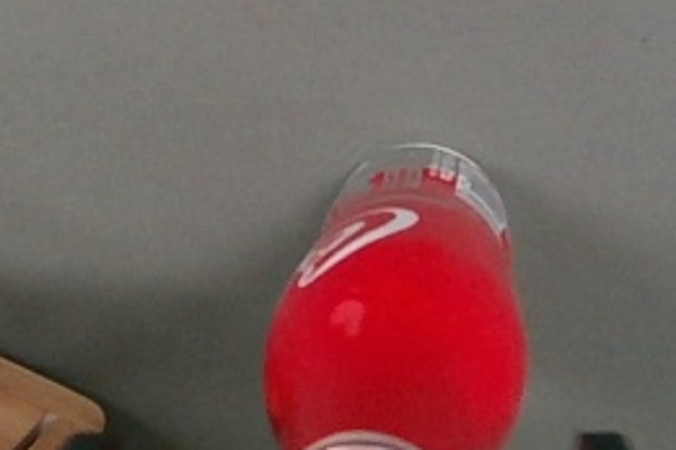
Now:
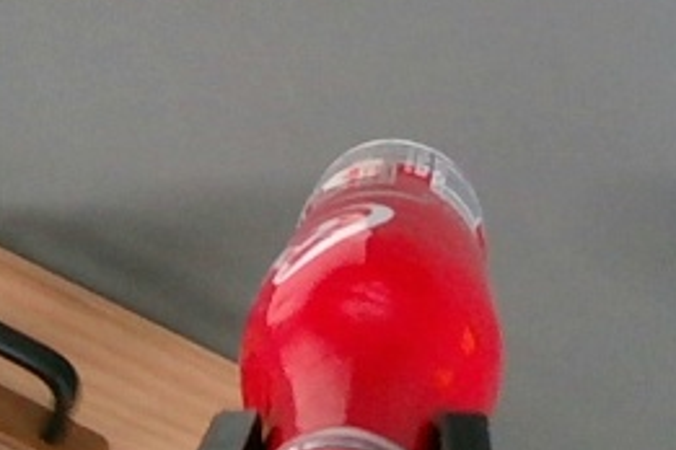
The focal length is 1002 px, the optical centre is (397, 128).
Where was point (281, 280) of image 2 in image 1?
moved
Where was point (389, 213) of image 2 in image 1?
moved
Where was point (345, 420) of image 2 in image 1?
moved
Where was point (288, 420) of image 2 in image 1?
moved
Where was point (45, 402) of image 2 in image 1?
out of view
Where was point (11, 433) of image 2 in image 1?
out of view
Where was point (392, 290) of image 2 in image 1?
moved
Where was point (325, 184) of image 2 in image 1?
moved
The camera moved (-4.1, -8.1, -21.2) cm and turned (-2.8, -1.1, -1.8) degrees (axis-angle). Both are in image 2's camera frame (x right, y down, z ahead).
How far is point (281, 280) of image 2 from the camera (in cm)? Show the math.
In image 1: it moved, so can't triangulate
Depth by eye ≈ 18.1 cm
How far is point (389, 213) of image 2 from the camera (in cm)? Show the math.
In image 1: it moved, so can't triangulate
Depth by eye ≈ 19.6 cm
